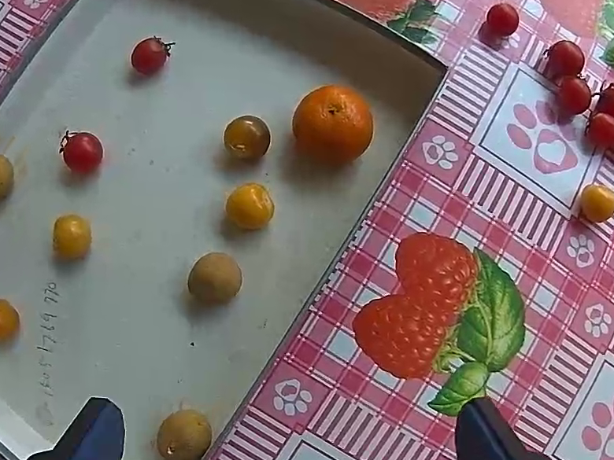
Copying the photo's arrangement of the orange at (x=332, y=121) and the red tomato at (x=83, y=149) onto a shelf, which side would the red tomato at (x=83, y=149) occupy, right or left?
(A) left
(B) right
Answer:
(A)
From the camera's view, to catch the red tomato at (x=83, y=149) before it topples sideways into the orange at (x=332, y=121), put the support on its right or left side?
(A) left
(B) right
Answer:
(B)
